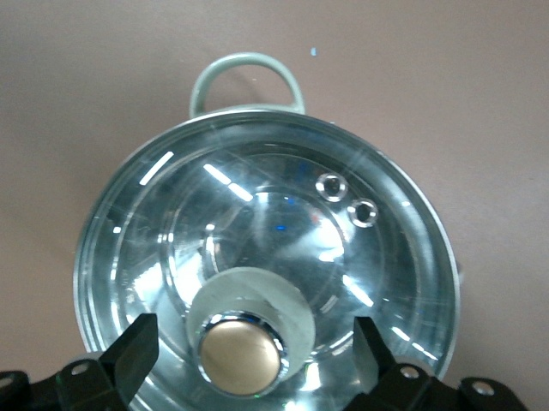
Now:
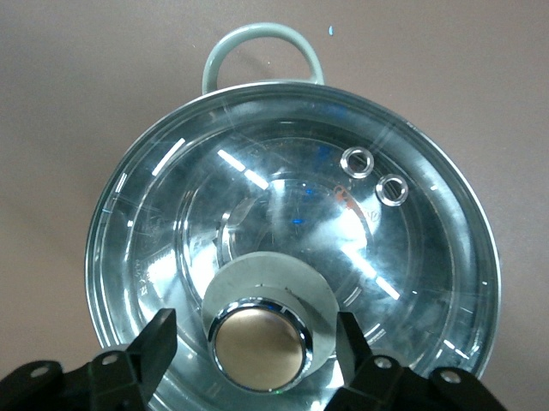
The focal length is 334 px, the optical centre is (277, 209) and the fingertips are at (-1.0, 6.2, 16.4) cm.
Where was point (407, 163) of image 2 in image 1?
[378, 185]
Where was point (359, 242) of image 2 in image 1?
[337, 251]
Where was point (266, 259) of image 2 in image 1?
[248, 274]
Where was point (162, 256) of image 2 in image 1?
[148, 265]
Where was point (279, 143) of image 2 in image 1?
[262, 158]
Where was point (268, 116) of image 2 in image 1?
[252, 138]
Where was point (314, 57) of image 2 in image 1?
[295, 86]
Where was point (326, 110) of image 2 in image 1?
[306, 136]
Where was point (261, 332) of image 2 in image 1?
[242, 343]
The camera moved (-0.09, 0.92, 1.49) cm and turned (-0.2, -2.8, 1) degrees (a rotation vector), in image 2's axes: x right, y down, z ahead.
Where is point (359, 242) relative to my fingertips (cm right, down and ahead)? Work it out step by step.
Match in image 1: (337, 251)
Lens distortion: small
Corrected for the turn = (337, 251) rotated by (0.2, 2.8, -1) degrees = (355, 249)
Shift in y = 249 - 242 = 7 px, too small to triangulate
Estimated depth ~ 24.2 cm
Right of the camera = (x - centre x) * depth / focal length = (359 - 277) * 24.2 / 334 = 5.9 cm
Down from the camera = (y - centre y) * depth / focal length = (242 - 209) * 24.2 / 334 = 2.4 cm
From the fingertips = (right, down, depth) - fingertips = (5.9, 2.4, 24.2) - (-1.0, 6.2, 16.4) = (6.9, -3.8, 7.8) cm
Would closing now pinch that exact spot? no
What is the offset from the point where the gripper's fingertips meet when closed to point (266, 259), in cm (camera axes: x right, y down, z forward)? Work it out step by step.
Match in image 1: (248, 274)
Lens distortion: small, but the parallax is too slight for a reliable depth
Estimated depth ~ 15.1 cm
Right of the camera = (x - centre x) * depth / focal length = (266 - 277) * 15.1 / 334 = -0.5 cm
Down from the camera = (y - centre y) * depth / focal length = (259 - 209) * 15.1 / 334 = 2.3 cm
From the fingertips = (right, down, depth) - fingertips = (-0.5, 2.3, 15.1) - (-1.0, 6.2, 16.4) = (0.5, -3.9, -1.3) cm
Would closing now pinch that exact spot? no
